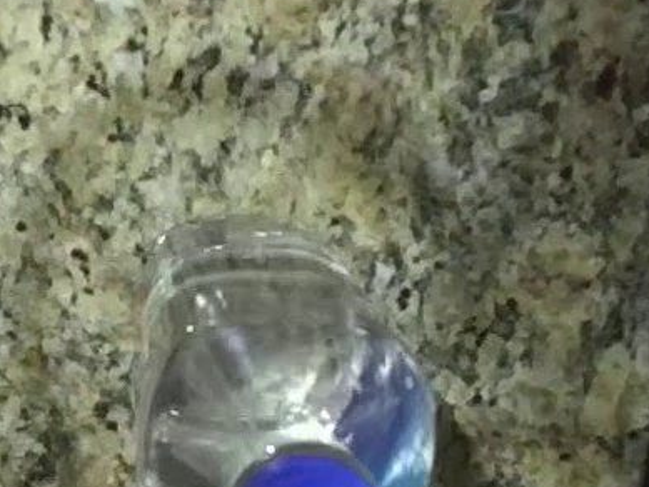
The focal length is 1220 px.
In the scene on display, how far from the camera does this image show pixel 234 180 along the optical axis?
1.250ft

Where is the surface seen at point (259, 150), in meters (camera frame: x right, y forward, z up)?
(-0.021, 0.380, 0.028)

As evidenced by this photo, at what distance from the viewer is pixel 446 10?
15.04 inches

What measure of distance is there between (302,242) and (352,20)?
0.072 meters

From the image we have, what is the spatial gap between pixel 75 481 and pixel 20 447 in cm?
2.2

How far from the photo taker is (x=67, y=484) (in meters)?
0.391

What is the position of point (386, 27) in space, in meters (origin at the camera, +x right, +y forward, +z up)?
(0.016, 0.380, 0.063)

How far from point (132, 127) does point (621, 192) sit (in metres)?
0.151

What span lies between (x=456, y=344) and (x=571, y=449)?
0.054 metres

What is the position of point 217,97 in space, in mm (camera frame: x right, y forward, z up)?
(-33, 375, 44)

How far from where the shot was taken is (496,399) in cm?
41.0

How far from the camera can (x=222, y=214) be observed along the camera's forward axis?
1.254ft

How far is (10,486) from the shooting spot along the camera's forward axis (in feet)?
1.272

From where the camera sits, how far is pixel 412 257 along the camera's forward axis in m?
0.395

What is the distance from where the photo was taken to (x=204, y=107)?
375 millimetres

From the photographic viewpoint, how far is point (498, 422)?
0.411m
